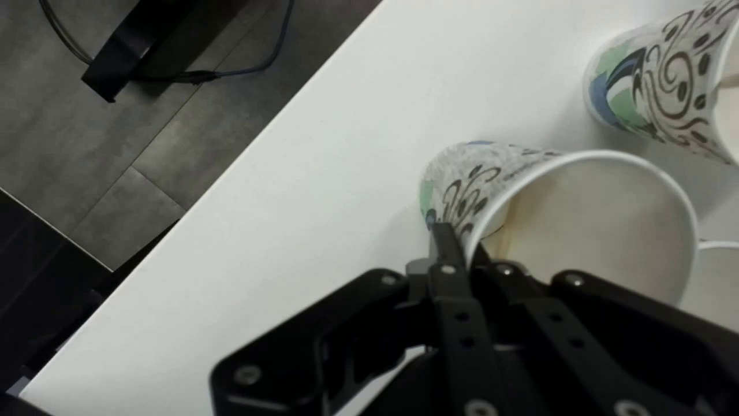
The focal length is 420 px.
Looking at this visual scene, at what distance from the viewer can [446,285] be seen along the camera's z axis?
0.119 meters

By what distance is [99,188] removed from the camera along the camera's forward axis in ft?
3.621

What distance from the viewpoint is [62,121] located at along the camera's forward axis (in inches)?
41.44

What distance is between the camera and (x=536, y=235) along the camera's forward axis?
0.741ft

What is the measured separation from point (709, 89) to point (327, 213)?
203mm

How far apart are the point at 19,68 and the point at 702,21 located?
1.315 m

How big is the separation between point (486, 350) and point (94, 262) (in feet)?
4.365

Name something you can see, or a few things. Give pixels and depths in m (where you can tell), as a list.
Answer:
- white counter (300, 213): 0.278 m
- tan straw (509, 228): 0.246 m
- cropped cup (718, 283)
- coffee cup (577, 219): 0.197 m

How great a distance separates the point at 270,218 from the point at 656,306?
0.219m

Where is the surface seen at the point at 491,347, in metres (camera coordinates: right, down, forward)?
(0.025, 0.028, 0.088)

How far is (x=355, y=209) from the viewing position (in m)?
0.280

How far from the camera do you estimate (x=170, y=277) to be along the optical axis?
28.2cm

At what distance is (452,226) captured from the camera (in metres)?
0.163

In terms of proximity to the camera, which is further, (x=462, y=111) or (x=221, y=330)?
(x=221, y=330)

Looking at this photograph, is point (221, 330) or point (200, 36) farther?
point (200, 36)

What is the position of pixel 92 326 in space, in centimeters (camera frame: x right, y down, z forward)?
(-19.0, 7.9, 28.7)

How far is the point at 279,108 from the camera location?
1.088 metres

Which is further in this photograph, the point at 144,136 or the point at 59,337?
the point at 59,337
